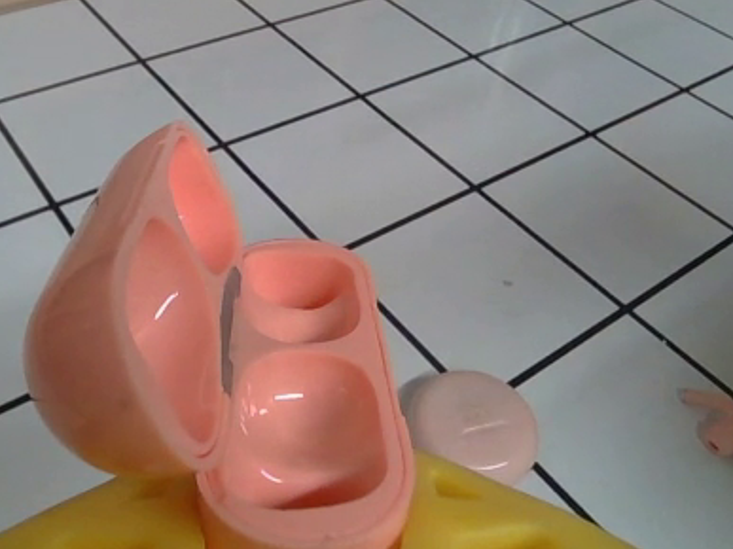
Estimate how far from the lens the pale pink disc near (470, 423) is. 29 cm
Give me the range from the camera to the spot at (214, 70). 46 cm
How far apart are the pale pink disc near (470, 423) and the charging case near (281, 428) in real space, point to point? 22 cm
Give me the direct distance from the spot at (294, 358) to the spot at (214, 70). 41 cm
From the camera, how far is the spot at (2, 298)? 32 cm
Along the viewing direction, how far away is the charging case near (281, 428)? 8 cm
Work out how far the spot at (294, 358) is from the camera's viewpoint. 8 cm
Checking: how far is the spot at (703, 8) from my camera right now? 61 cm
